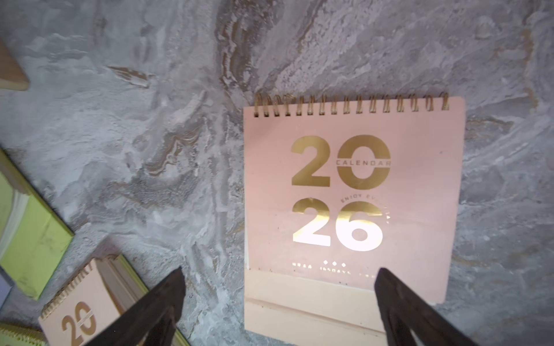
Prompt: The peach-pink spiral-bound calendar at (x=353, y=168) less wide than 200 millimeters?
Response: Yes.

Prompt: Guess how far the peach-pink spiral-bound calendar at (x=353, y=168) is from the lens. Measure in mm. Digits only.
Response: 143

